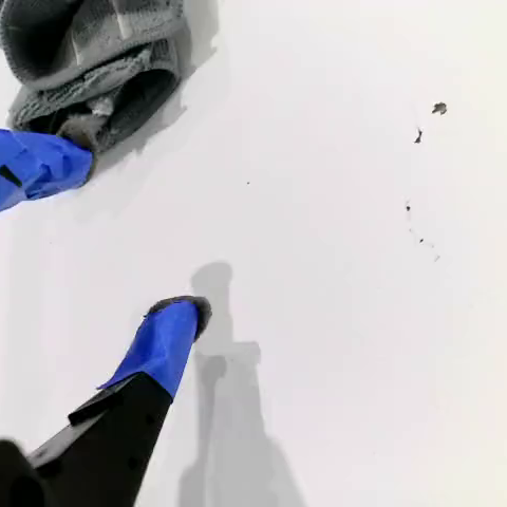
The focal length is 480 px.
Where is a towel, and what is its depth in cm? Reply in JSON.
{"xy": [94, 62], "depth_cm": 19.3}
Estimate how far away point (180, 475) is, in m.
0.159
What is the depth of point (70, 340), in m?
0.221
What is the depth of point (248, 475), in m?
0.141
